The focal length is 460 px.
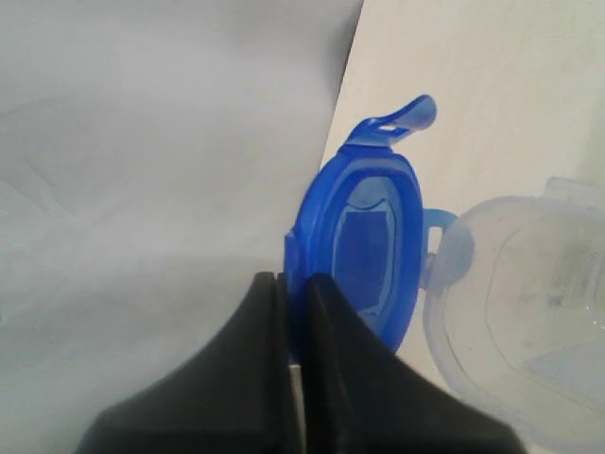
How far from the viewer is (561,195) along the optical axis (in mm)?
307

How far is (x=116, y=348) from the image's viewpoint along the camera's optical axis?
16.44 inches

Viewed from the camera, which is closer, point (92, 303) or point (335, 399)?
point (335, 399)

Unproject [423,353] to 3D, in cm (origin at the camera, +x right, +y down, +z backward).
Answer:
(10.0, 12.0, -38.2)

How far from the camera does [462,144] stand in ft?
1.20

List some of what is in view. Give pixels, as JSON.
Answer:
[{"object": "lid", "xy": [364, 246]}]

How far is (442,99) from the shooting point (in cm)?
38.4

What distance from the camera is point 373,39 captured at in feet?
1.47

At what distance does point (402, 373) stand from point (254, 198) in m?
0.40

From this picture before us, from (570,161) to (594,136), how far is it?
0.02m

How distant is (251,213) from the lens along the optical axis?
46.4cm

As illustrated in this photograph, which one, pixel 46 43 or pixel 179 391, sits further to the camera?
pixel 46 43

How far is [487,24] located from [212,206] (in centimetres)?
27.6

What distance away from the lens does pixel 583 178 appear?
0.30 meters

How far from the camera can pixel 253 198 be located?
0.46 meters

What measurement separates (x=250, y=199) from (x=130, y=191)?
0.12m

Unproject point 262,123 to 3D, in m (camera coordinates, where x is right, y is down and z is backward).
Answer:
(-0.037, -0.079, -0.446)

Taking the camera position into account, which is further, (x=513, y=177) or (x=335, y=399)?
(x=513, y=177)
